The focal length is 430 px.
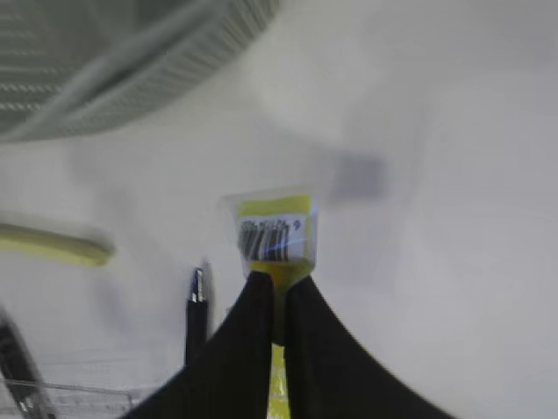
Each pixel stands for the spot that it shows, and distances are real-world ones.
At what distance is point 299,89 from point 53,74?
0.447ft

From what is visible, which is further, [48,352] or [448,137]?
[48,352]

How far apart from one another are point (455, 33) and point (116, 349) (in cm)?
24.5

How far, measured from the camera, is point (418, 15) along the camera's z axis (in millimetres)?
200

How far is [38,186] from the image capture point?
0.248 m

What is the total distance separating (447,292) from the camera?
8.51 inches

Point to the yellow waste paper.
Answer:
[271, 229]

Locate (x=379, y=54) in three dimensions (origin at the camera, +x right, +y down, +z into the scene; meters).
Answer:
(0.048, -0.075, 0.206)

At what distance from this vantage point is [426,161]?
209 millimetres

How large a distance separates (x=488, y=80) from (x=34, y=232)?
0.834 feet

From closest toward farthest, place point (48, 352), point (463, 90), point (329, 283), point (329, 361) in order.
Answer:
1. point (329, 361)
2. point (463, 90)
3. point (329, 283)
4. point (48, 352)

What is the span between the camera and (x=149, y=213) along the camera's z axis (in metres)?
0.238

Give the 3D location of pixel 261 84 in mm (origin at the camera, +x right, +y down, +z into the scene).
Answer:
(-9, -64, 218)

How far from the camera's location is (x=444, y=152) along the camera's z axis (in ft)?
0.679

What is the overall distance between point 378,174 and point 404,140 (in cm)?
2.0

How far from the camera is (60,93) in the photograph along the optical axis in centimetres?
23.5

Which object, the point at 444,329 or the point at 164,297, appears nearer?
the point at 444,329

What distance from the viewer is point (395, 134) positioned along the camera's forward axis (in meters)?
0.210
